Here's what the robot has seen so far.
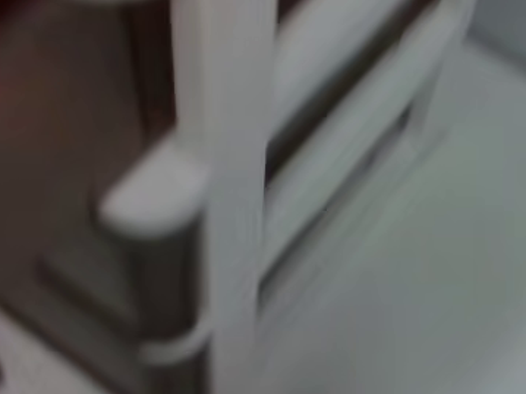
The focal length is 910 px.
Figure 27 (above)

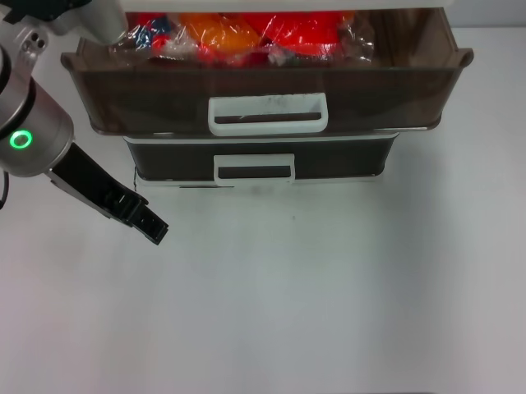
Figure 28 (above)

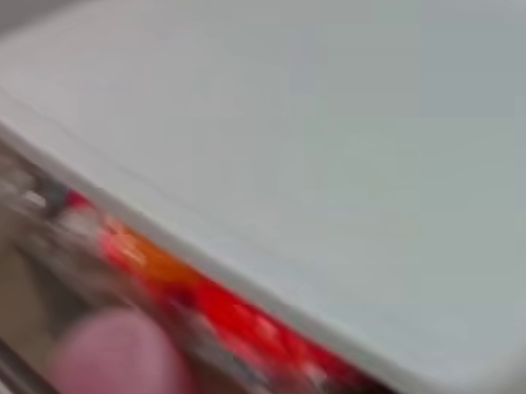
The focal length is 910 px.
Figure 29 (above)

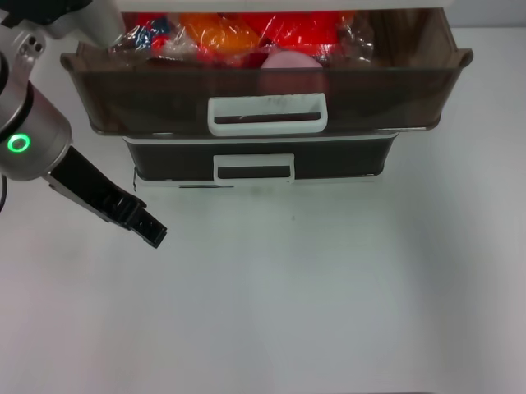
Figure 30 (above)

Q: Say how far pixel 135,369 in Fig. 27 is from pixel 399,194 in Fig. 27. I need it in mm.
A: The vector from pixel 135,369 in Fig. 27 to pixel 399,194 in Fig. 27 has a length of 195 millimeters.
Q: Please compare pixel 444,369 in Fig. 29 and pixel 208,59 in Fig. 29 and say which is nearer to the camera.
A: Looking at pixel 444,369 in Fig. 29 and pixel 208,59 in Fig. 29, what sits nearer the lens is pixel 444,369 in Fig. 29.
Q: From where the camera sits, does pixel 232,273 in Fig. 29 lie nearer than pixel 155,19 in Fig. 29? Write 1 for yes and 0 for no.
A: 1
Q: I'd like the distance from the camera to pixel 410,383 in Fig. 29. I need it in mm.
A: Pixel 410,383 in Fig. 29 lies at roughly 334 millimeters from the camera.
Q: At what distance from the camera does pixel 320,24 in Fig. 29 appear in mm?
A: The range from the camera to pixel 320,24 in Fig. 29 is 501 millimeters.
